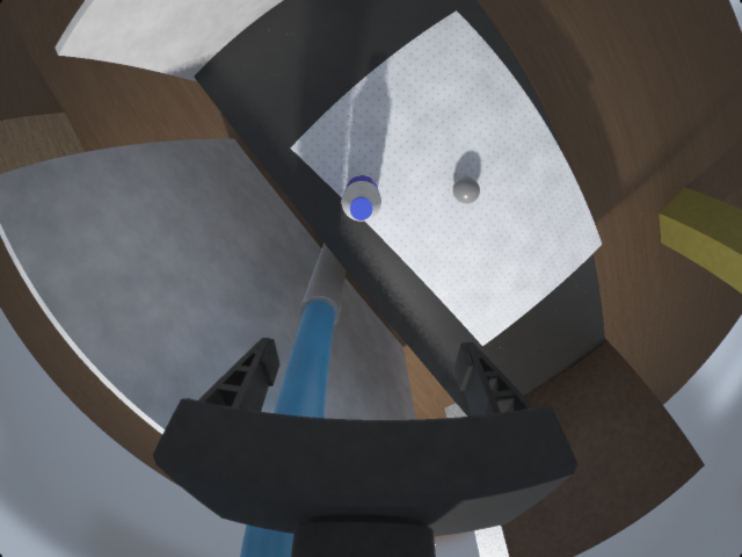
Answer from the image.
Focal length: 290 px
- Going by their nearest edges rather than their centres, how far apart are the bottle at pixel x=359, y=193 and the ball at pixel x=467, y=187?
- 13.9 centimetres
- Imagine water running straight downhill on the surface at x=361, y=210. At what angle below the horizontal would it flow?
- 0°
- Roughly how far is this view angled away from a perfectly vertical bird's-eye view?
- 26°
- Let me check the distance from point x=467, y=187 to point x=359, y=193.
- 21.2 centimetres
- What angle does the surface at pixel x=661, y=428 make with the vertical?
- 0°
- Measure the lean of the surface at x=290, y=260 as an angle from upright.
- 0°
